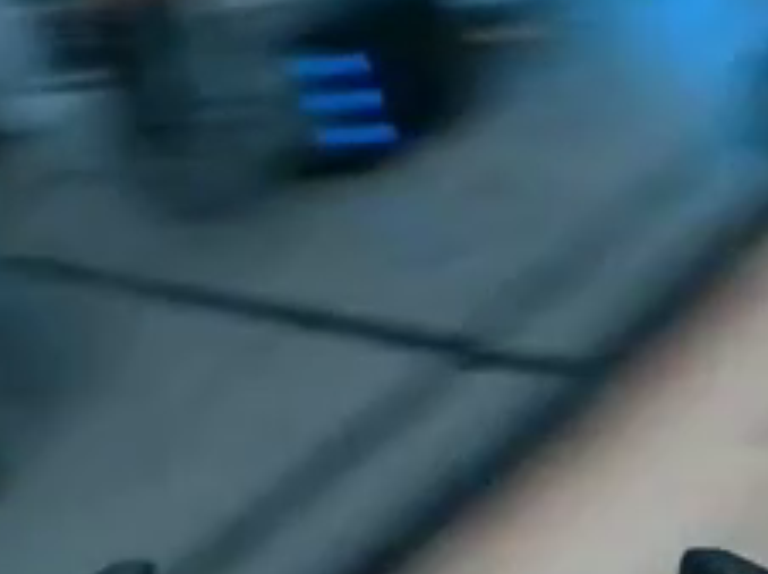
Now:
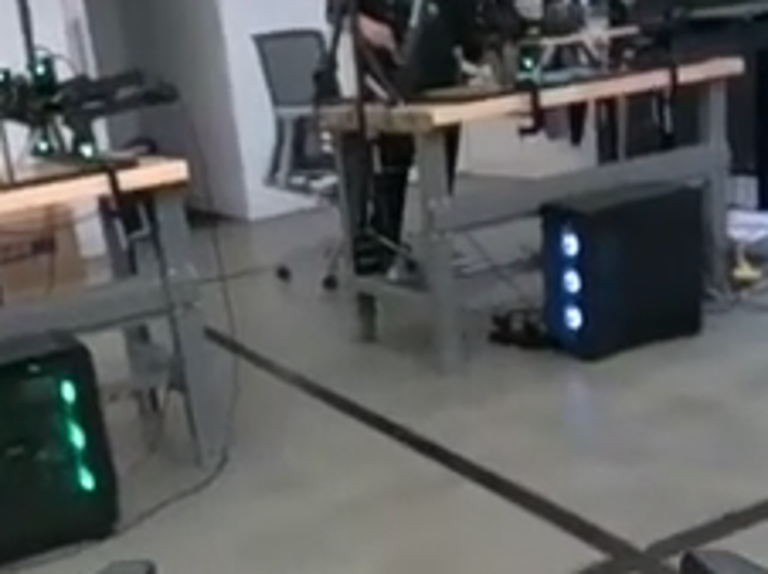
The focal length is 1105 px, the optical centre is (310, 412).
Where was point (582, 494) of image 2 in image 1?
[408, 303]
